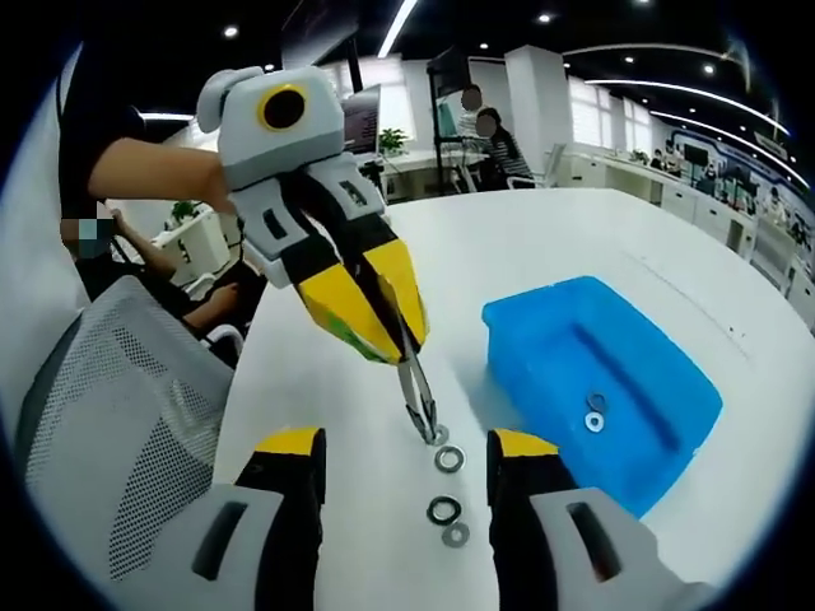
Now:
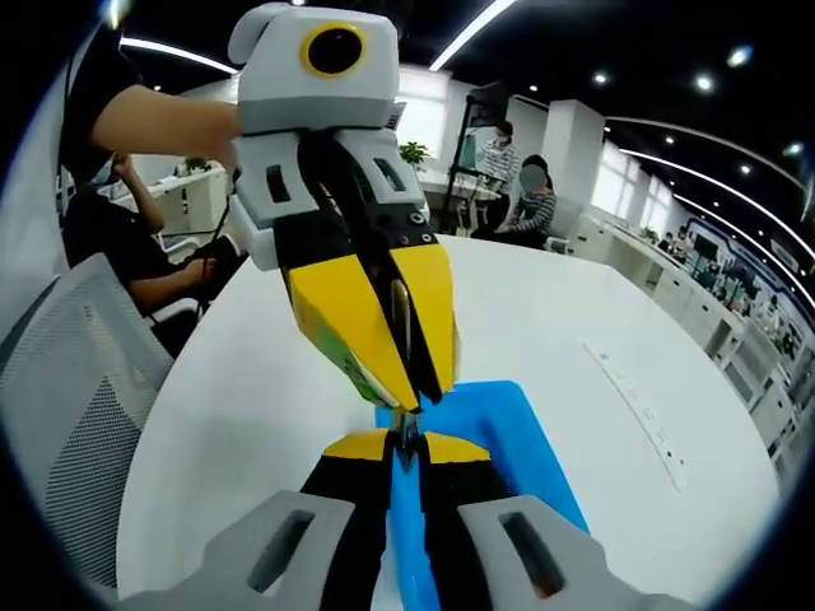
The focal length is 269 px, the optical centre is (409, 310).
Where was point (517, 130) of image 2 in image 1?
[484, 89]
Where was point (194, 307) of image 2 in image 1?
[231, 331]
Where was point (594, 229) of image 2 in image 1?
[585, 164]
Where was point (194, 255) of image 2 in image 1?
[213, 287]
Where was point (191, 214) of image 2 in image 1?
[194, 262]
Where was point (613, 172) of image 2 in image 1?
[585, 105]
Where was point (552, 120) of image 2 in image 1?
[511, 71]
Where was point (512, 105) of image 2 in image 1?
[471, 66]
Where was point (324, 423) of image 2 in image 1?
[428, 371]
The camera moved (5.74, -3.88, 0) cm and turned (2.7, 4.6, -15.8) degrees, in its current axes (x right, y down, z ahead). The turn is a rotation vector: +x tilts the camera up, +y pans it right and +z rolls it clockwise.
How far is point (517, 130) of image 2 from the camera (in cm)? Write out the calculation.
Same point in image 1: (484, 89)
Lens distortion: too large to triangulate
Estimated depth: about 351.0 cm
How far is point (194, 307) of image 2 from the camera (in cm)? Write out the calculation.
Same point in image 1: (231, 331)
Lens distortion: too large to triangulate
Estimated depth: about 50.9 cm
